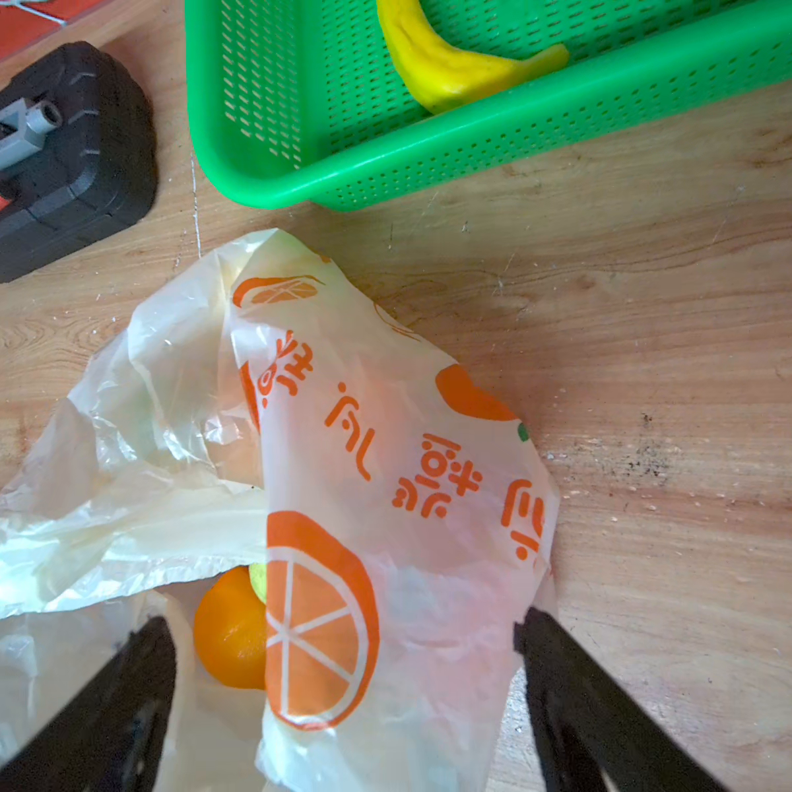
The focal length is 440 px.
How far must the end effector travel sideways and vertically to aim directly at the small yellow banana at (450,78), in cm?
Answer: 6.3 to the right, 12.0 up
lateral offset of the plastic bag at (265,381) from the gripper fingers, in cm?
Answer: 3.2 to the left
vertical offset of the plastic bag at (265,381) from the tool axis in the gripper's frame, in cm?
Answer: 0.8 up
How much does the wrist need to advance for the fingertips to be even with the plastic bag at (265,381), in cm? Leave out the unit.
Answer: 9.8
I need the distance from the fingertips to the orange at (322,608). I need it in cm. Leave out the unit.
Answer: 6.2
